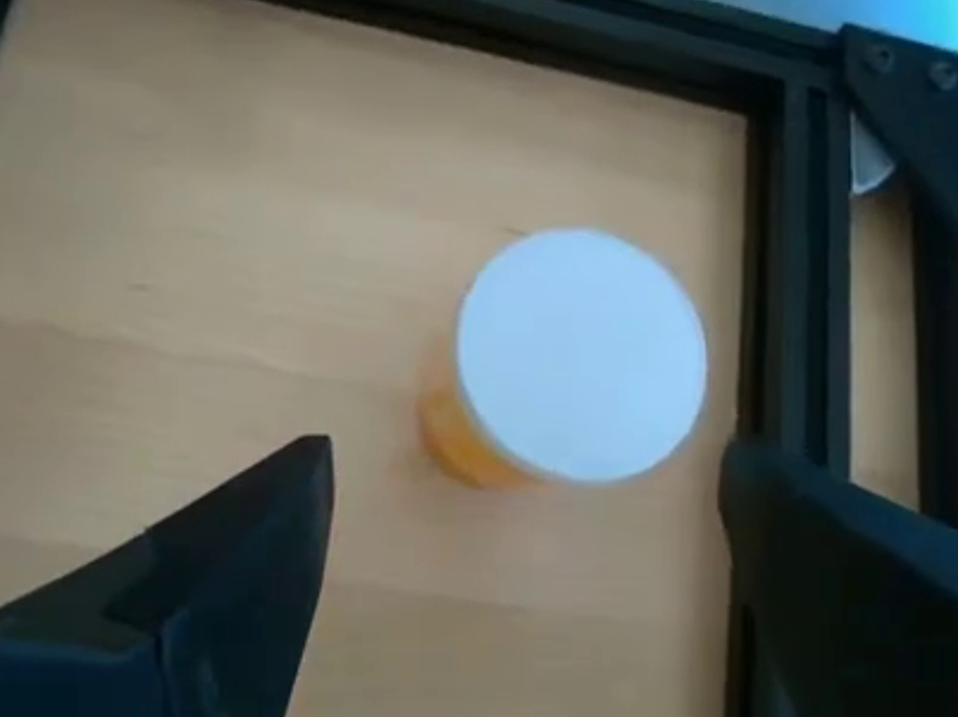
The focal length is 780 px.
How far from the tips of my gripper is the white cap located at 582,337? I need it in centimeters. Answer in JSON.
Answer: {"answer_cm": 3.4}
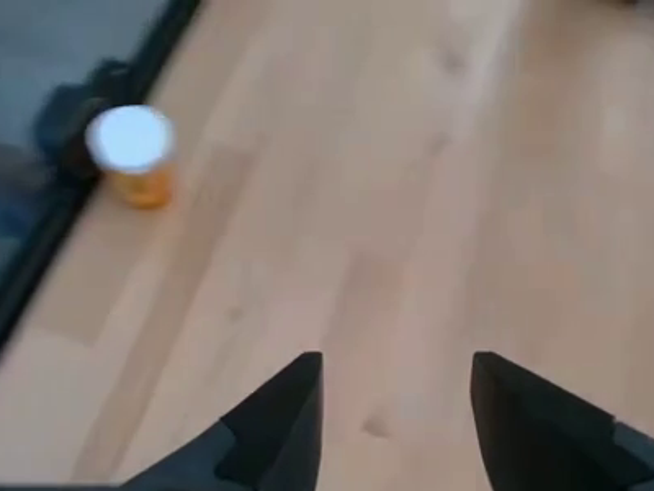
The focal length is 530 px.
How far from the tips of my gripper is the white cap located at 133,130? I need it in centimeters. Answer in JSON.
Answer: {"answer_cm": 29.2}
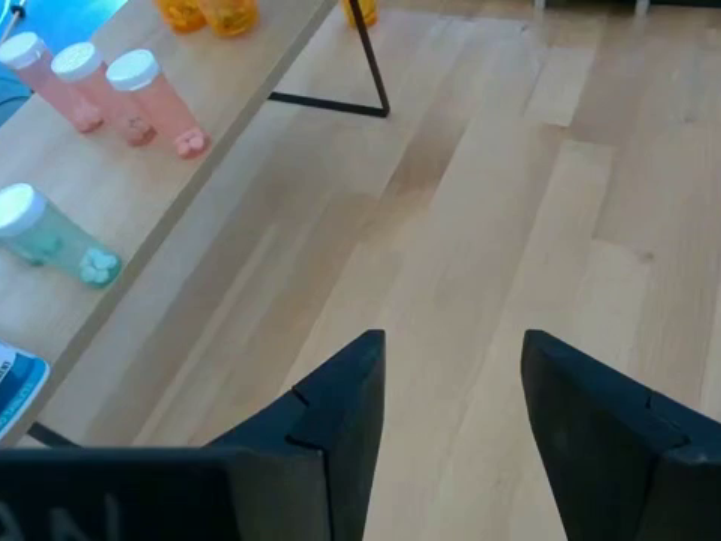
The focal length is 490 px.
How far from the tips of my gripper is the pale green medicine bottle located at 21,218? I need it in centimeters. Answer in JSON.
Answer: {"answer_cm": 22.0}
